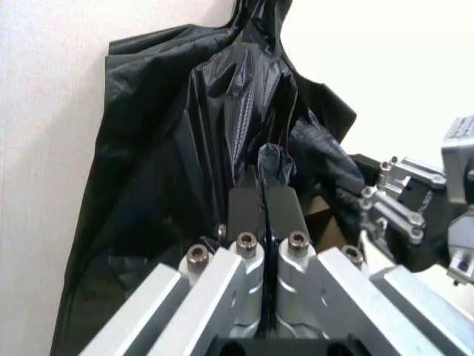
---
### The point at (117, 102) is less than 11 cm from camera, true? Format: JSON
{"value": false}

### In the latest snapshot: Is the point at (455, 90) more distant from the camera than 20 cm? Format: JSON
{"value": true}

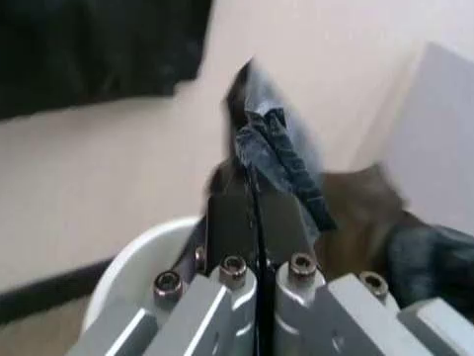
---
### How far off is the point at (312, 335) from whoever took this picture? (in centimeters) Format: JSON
{"value_cm": 9}

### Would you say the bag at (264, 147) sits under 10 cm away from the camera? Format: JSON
{"value": false}

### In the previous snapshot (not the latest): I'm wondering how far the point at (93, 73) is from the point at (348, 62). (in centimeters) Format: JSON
{"value_cm": 36}

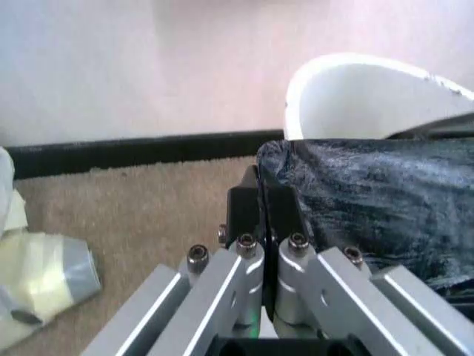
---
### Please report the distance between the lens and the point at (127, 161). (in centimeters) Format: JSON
{"value_cm": 47}

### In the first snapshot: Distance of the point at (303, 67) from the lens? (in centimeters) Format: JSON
{"value_cm": 35}

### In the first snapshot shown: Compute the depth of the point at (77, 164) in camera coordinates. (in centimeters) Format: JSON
{"value_cm": 25}

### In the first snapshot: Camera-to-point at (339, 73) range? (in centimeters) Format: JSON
{"value_cm": 38}

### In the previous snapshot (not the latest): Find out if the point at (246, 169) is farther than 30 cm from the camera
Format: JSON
{"value": false}

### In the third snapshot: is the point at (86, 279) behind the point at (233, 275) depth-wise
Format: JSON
{"value": true}

